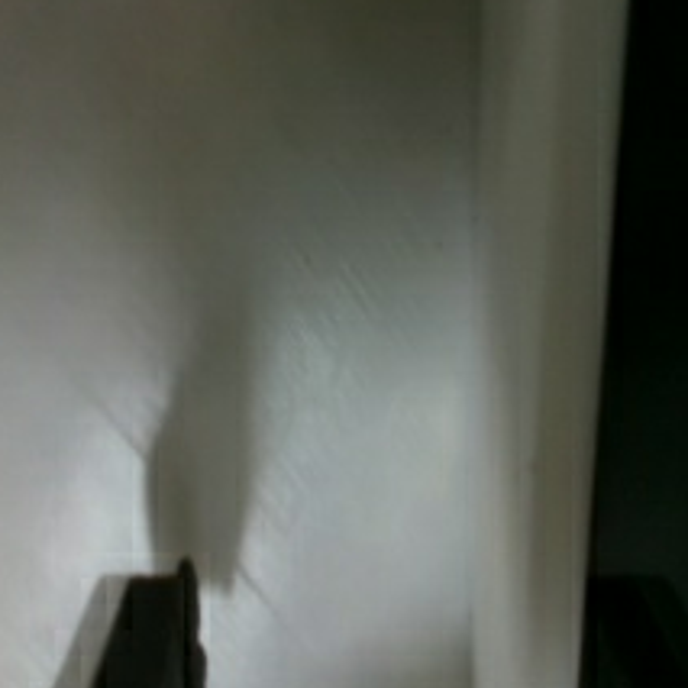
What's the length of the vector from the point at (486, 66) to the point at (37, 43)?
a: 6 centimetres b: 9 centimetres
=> a
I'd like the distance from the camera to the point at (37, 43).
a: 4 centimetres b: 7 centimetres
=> b
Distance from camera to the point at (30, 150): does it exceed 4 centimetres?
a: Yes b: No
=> a
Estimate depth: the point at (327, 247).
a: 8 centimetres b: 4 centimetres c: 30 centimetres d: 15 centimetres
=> a
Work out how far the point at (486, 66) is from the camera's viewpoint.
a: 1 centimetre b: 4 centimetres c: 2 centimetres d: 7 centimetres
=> d
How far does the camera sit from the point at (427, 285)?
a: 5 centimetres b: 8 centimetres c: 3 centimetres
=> b
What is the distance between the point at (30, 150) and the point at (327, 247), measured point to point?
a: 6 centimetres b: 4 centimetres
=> b
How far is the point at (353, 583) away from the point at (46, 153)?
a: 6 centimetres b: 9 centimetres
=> a
